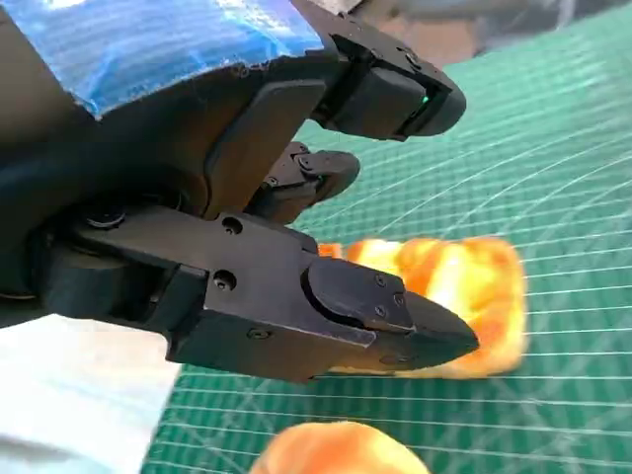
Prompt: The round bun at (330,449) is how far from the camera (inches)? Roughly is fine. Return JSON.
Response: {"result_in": 5}

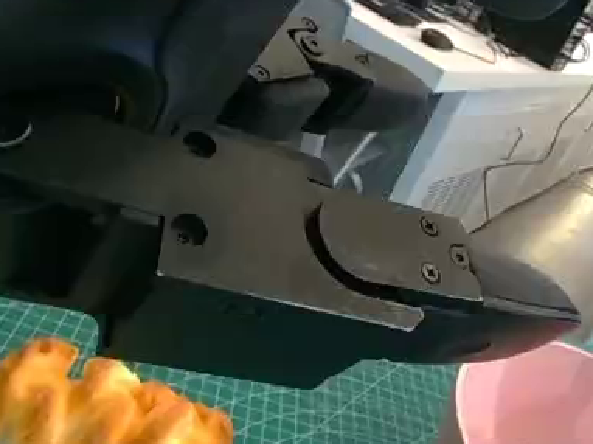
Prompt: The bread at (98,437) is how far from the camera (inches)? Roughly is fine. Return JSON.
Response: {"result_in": 11}

